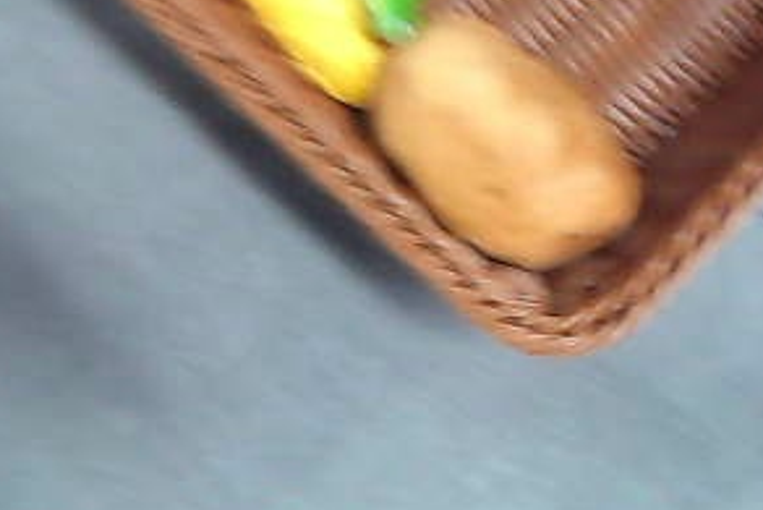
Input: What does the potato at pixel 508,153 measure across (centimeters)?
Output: 6.5
